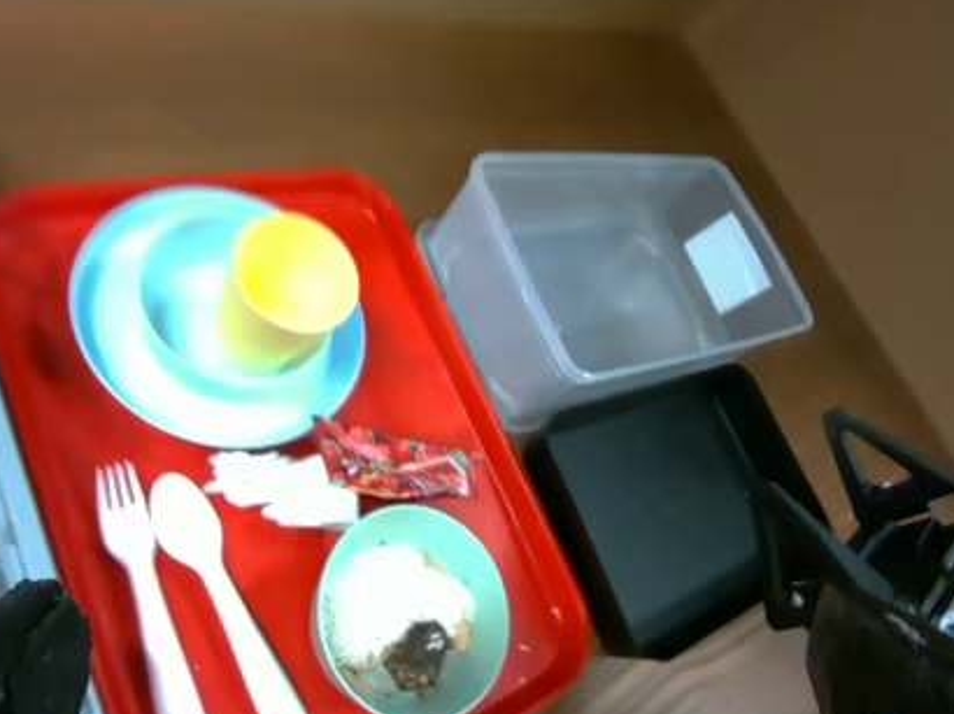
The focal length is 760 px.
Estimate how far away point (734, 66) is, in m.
0.96
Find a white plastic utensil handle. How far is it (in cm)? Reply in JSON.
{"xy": [171, 670], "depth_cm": 38.4}
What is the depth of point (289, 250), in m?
0.44
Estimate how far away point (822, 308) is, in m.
0.87
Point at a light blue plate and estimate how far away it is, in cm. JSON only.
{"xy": [154, 252], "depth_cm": 44.4}
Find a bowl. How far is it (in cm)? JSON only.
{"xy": [417, 526], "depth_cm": 46.9}
